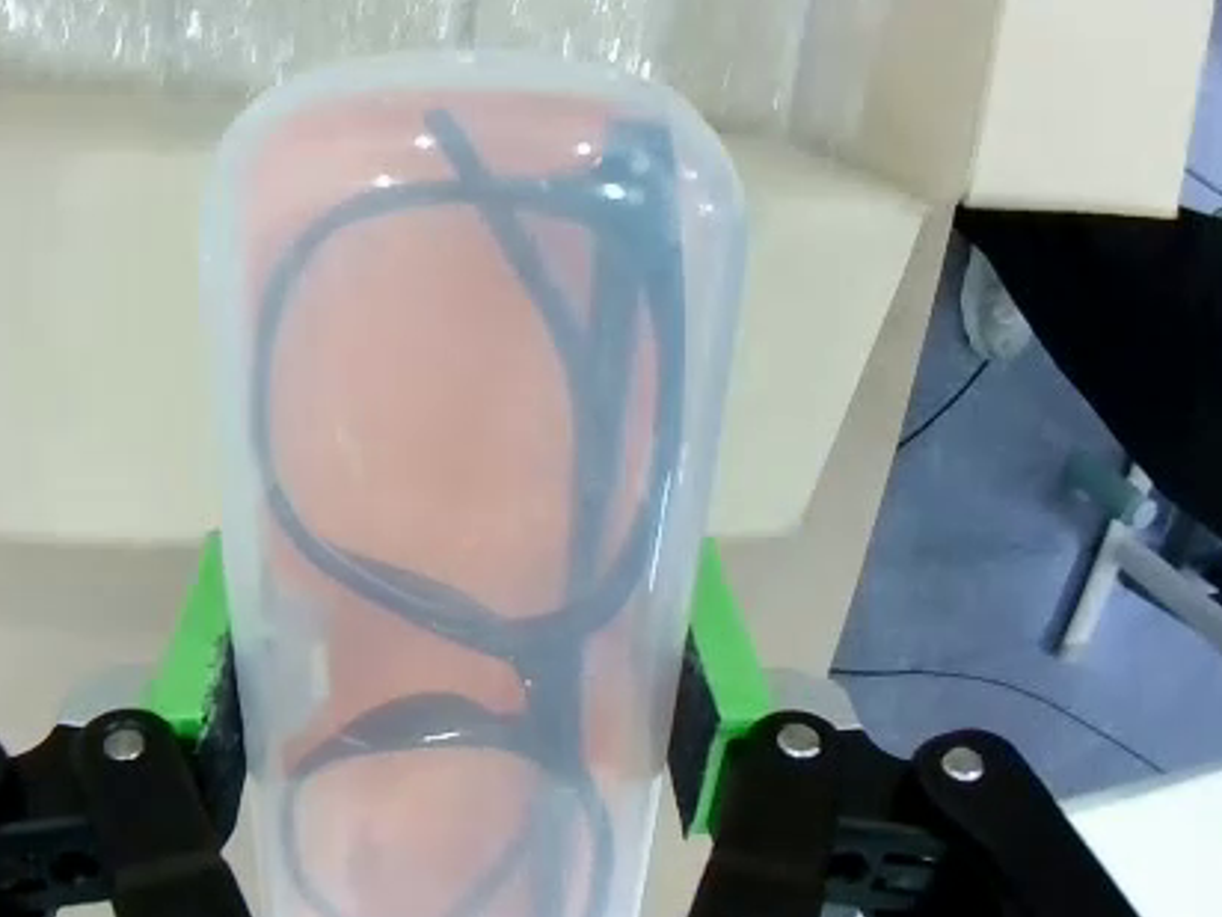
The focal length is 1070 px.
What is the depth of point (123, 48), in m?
0.328
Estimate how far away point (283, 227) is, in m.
0.107
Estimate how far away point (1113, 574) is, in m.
1.590
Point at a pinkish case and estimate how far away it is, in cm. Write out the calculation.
Position in the image: (481, 482)
Edges: (223, 513), (707, 513)
Apparent size = 707 - 223 = 484 px
Physical size ~ 5.4 cm
Distance from the camera = focal length * physical size / apparent size = 1070 * 5.4 / 484 = 11.9 cm
